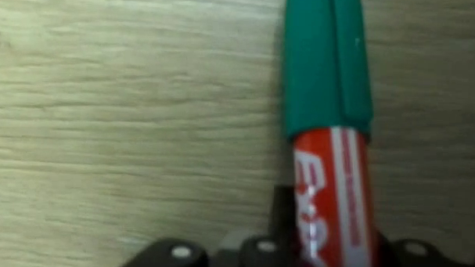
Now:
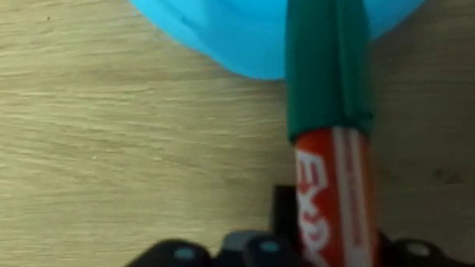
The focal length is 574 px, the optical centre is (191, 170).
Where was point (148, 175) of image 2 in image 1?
out of view
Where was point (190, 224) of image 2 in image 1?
out of view
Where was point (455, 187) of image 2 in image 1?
out of view
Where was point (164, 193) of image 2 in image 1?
out of view
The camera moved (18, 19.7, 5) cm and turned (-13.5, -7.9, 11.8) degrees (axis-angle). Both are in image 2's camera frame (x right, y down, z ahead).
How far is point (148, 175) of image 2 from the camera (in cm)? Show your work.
Match in image 1: out of view, so can't triangulate
Depth by eye ~ 29.6 cm
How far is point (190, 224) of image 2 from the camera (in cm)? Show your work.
Match in image 1: out of view, so can't triangulate
Depth by eye ~ 30.8 cm
